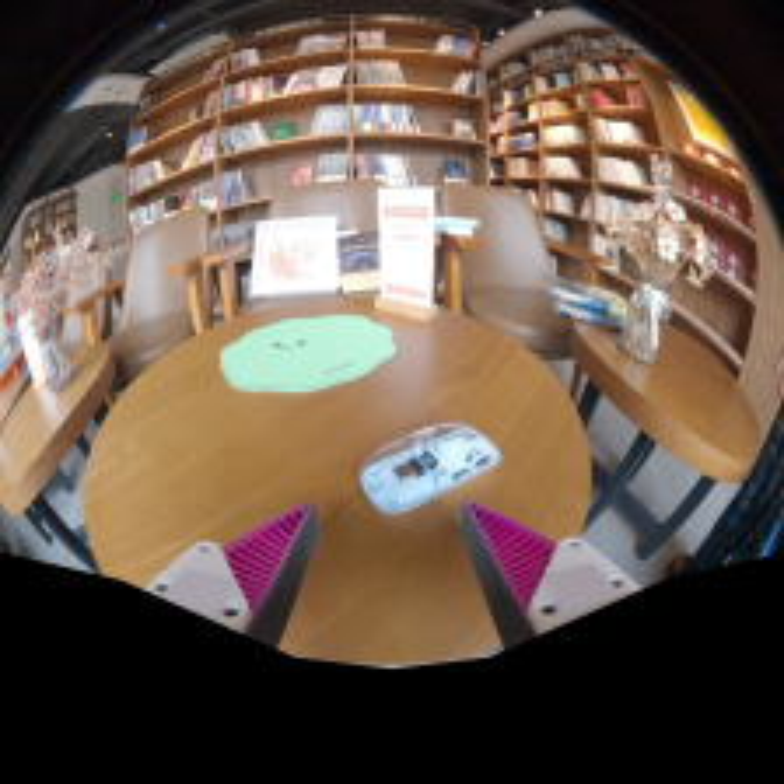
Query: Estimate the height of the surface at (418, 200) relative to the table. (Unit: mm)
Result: About 193 millimetres
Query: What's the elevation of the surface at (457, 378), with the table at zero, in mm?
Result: About 0 millimetres
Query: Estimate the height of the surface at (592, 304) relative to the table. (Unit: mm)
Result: About 35 millimetres
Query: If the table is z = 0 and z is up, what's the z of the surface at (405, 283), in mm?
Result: About 50 millimetres
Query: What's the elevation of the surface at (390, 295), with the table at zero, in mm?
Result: About 22 millimetres
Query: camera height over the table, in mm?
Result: About 197 millimetres
